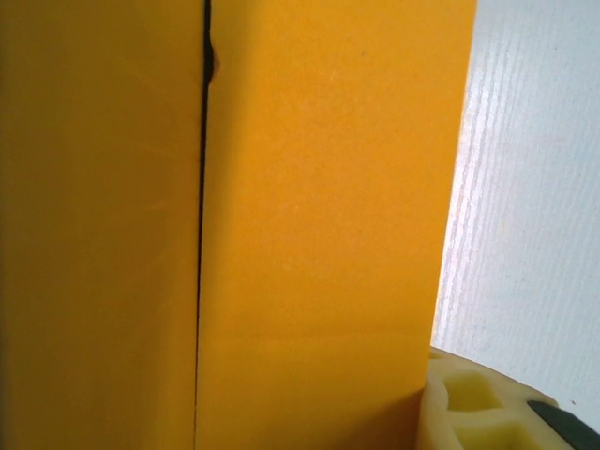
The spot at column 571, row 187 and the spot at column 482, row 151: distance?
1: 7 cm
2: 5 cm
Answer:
2
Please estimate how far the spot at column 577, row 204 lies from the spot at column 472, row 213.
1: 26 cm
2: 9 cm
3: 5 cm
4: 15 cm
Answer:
3
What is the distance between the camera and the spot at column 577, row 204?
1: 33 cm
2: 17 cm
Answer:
2
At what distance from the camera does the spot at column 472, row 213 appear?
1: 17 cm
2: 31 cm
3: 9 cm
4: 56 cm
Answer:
1
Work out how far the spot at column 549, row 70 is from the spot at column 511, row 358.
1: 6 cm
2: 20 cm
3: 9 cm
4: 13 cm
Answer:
4
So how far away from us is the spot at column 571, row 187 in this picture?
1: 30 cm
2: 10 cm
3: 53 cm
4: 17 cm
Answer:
4
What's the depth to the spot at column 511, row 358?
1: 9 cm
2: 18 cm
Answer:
2
